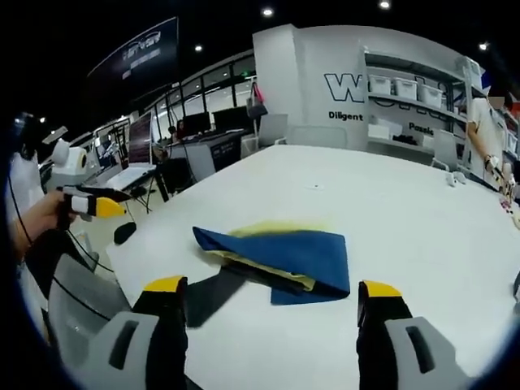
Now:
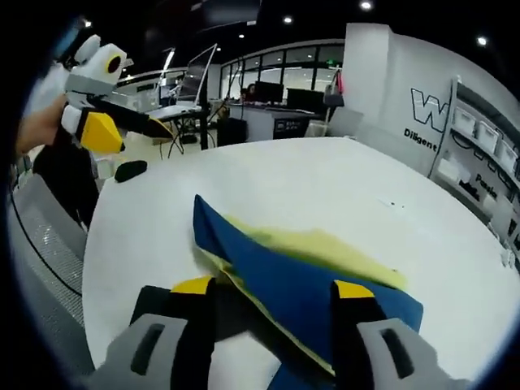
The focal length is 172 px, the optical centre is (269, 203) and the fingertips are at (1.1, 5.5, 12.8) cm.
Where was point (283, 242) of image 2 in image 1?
[249, 231]
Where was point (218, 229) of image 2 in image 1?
[214, 237]
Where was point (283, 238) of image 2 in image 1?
[248, 230]
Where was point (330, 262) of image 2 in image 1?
[278, 230]
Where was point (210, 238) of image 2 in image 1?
[212, 244]
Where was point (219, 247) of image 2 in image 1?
[220, 245]
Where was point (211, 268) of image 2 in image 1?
[216, 258]
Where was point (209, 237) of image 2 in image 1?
[211, 244]
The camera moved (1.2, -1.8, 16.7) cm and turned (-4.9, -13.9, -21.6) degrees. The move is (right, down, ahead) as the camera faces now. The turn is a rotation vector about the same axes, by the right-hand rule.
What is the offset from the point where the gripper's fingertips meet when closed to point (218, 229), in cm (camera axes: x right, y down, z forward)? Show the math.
In image 1: (214, 237)
Lens distortion: too large to triangulate
Estimated depth: about 15.8 cm
Right of the camera: about -4.9 cm
Down from the camera: about 2.5 cm
Offset = (right, down, depth) - fingertips = (-4.9, 2.5, 15.8) - (1.1, 5.5, 12.8) = (-6.0, -3.0, 3.0) cm
Between the fingers? no
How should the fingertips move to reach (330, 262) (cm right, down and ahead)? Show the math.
In image 1: (278, 230)
Lens distortion: too large to triangulate
Estimated depth: about 15.1 cm
Right of the camera: about 5.8 cm
Down from the camera: about 5.6 cm
Offset = (right, down, depth) - fingertips = (5.8, 5.6, 15.1) - (1.1, 5.5, 12.8) = (4.7, 0.1, 2.3) cm
Between the fingers? no
